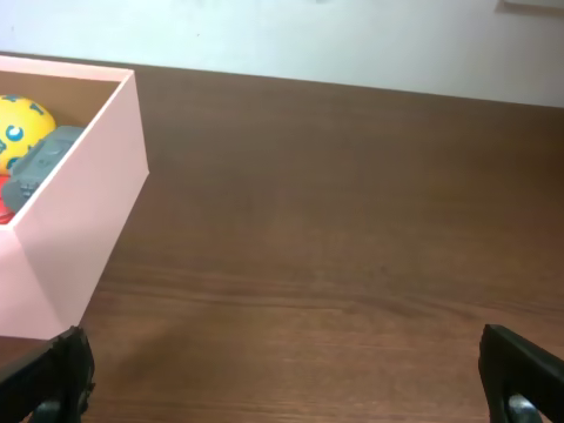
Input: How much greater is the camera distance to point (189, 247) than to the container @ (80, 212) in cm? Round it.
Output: Roughly 8 centimeters.
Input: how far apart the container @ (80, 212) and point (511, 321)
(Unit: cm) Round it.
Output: Around 32 centimeters.
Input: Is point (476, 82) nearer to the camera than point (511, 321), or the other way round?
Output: Looks like point (511, 321).
